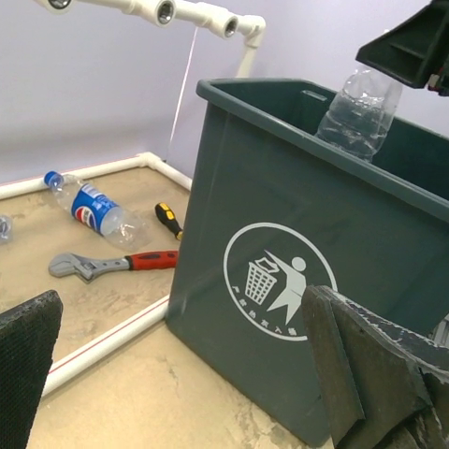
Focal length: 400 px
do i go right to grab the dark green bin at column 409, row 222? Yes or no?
Yes
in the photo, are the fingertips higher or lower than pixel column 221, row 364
Higher
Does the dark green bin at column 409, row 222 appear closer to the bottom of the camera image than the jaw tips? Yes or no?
No
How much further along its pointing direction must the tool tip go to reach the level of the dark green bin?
About 0.13 metres
